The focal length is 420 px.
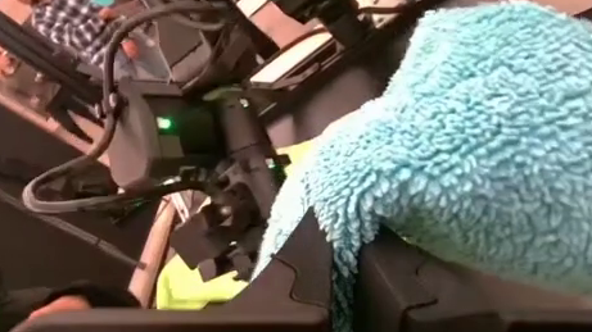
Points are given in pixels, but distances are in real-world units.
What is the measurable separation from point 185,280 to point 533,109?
1.658 ft

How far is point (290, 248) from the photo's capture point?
79 millimetres

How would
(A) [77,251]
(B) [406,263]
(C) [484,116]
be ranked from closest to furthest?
(B) [406,263] < (C) [484,116] < (A) [77,251]

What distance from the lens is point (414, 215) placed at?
0.292 feet

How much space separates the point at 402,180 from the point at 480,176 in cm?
1.8

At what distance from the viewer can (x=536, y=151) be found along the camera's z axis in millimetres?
90

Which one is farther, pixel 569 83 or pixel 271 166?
pixel 271 166

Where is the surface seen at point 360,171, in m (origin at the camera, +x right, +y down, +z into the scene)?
(0.014, 0.001, 0.090)

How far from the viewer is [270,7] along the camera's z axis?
536 mm

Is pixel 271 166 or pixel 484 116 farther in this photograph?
pixel 271 166

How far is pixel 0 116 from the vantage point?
220.8cm

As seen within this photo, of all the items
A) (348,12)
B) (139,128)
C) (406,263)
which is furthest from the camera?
(348,12)

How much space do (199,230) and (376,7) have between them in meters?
0.407

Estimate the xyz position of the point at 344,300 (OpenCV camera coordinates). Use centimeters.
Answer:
(1.0, 2.9, 9.1)

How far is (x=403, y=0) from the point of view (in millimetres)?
538

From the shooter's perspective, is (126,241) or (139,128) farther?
(126,241)

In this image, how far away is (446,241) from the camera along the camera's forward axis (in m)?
0.094

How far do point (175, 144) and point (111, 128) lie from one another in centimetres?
5.4

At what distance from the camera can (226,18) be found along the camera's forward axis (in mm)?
356

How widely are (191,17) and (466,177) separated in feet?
1.047

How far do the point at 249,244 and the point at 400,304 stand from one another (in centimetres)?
27.7

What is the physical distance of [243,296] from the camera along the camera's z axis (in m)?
0.062

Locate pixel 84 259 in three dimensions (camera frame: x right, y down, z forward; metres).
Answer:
(-1.237, 0.546, 2.425)
